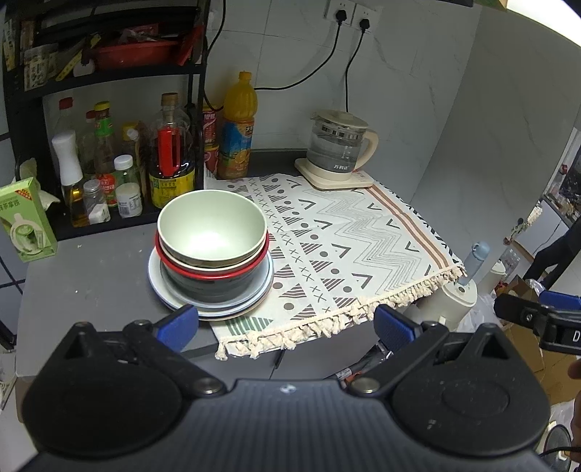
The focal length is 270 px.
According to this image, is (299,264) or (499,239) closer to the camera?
(299,264)

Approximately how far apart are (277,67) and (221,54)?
156mm

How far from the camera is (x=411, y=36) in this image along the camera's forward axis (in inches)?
26.06

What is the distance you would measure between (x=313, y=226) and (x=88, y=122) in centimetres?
56.1

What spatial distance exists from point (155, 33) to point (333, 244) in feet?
2.00

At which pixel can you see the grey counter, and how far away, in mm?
(91, 287), 375 mm

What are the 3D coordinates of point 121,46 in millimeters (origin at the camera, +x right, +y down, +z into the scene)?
(-274, -324, 296)

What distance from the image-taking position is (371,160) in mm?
1009

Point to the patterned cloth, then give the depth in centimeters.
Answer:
[349,236], 59.7 centimeters

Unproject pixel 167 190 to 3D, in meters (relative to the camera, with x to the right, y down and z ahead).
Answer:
(-0.234, -0.101, 0.489)

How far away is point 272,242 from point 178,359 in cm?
46.3

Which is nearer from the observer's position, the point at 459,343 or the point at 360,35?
the point at 459,343

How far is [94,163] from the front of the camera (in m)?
0.43

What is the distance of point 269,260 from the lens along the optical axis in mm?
439

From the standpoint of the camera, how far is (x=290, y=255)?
20.23 inches

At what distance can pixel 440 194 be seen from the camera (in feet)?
3.90

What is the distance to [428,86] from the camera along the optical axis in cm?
85.4

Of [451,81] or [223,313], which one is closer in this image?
[223,313]

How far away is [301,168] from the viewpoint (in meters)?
0.77
